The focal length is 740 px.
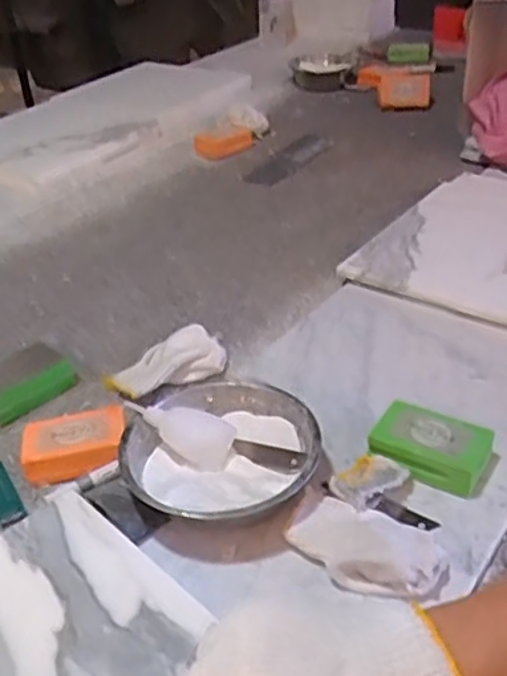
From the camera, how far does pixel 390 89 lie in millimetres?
1450

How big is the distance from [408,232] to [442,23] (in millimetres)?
931

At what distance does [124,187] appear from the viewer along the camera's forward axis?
1.210m

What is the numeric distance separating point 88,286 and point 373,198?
18.38 inches

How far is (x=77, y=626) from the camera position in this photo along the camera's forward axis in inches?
19.29

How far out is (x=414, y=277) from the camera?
2.876 feet

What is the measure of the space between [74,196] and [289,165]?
1.155 feet

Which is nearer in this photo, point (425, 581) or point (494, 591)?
point (494, 591)

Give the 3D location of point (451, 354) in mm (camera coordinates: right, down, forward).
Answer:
(207, 17, 771)

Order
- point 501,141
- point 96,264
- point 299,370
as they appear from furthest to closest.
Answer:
point 501,141
point 96,264
point 299,370

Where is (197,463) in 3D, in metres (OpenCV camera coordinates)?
(-0.048, 0.108, 0.631)

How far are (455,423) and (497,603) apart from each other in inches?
12.27

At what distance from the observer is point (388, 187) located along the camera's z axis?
3.894 feet

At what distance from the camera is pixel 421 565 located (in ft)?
1.721

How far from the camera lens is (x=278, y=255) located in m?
0.994

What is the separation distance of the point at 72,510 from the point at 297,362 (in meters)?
0.298

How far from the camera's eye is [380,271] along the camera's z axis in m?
0.895

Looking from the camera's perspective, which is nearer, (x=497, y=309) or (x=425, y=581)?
(x=425, y=581)

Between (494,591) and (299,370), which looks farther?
(299,370)

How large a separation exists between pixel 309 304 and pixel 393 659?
603mm

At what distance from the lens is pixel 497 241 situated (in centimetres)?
91.8

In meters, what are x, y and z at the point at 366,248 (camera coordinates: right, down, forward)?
(0.145, -0.114, 0.945)

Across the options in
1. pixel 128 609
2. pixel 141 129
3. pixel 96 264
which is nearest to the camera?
pixel 128 609
